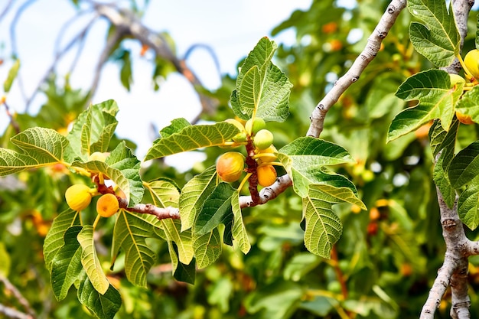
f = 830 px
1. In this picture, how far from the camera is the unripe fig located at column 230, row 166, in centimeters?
100.8 centimeters.
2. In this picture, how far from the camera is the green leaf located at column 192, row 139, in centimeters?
98.0 centimeters.
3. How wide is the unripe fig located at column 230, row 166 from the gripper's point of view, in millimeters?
33 millimeters.
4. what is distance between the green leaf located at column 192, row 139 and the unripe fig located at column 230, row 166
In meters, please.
0.062 meters.
